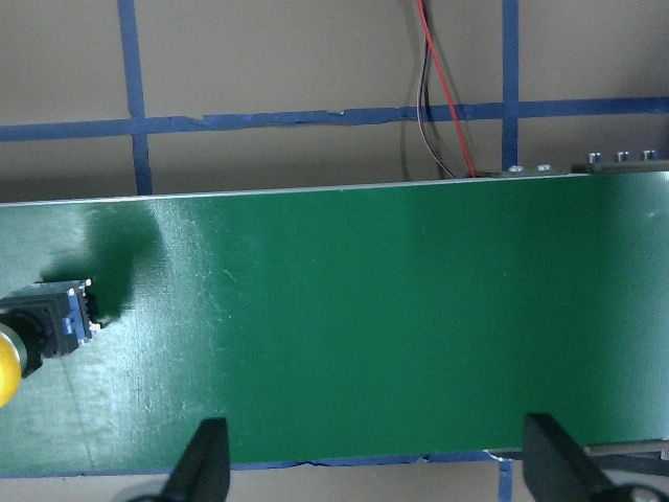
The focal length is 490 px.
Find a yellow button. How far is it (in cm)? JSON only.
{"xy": [10, 363], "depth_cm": 20.9}
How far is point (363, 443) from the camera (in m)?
0.27
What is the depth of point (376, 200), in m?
0.25
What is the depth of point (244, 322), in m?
0.26
